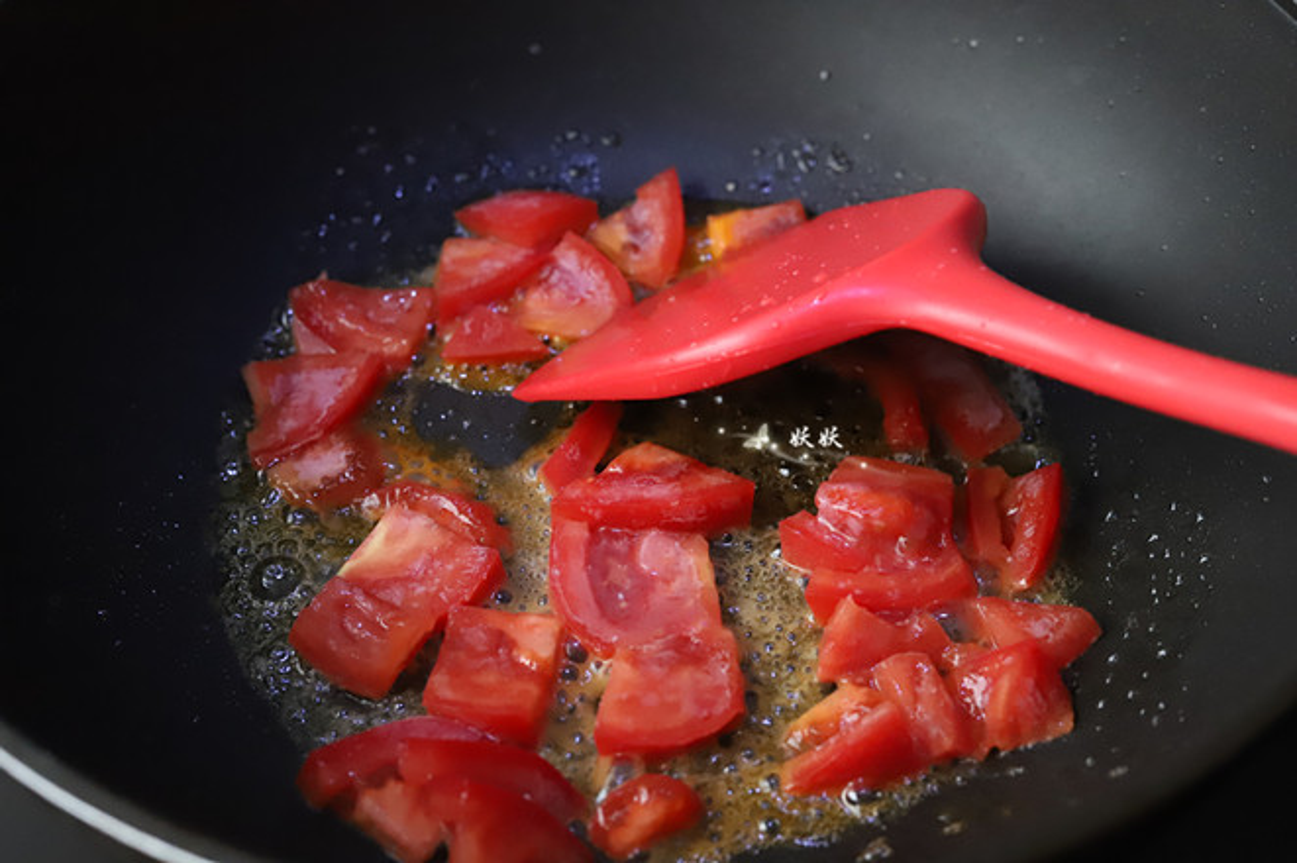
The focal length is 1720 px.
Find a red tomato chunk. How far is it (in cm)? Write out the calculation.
Pixel: (391, 599)
Opposite edges: (314, 667), (464, 536)
Apparent size = √((464 - 314)² + (667 - 536)²) = 199 px
Actual size ≈ 3.7 cm
Distance = focal length · actual size / apparent size = 1720 · 3.7 / 199 = 32.0 cm
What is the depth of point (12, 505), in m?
0.319
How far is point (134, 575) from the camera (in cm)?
32.6
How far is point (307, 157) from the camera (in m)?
0.389
